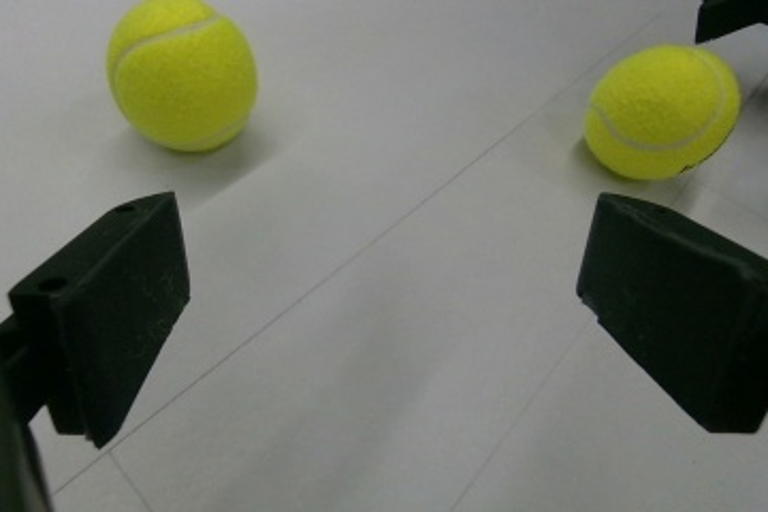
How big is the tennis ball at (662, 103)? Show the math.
True span ≈ 6.4 cm
Endpoints: (662, 45), (662, 178)
Span in the image = 178 − 45 = 133 px
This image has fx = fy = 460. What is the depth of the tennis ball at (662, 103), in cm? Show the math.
Distance = focal length × true span / span in the image = 460 × 6.4 / 133 = 22.1 cm
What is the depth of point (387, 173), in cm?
24.0
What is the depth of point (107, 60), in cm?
19.6
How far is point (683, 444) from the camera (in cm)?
17.3
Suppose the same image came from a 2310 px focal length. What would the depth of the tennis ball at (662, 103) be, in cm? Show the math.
Distance = focal length × true span / span in the image = 2310 × 6.4 / 133 = 111.2 cm
